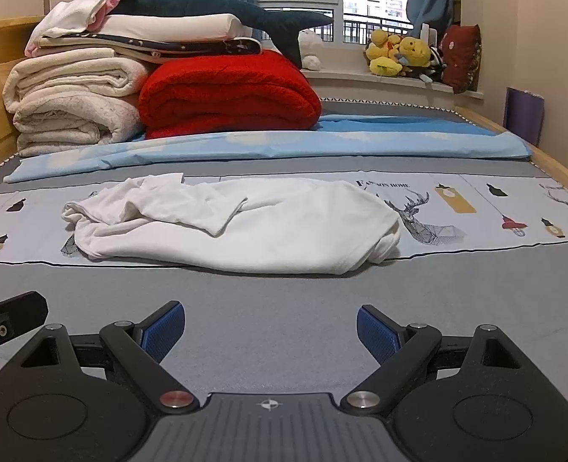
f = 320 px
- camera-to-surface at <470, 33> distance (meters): 1.137
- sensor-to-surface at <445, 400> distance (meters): 0.052
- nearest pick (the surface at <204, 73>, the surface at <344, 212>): surface at <344, 212>
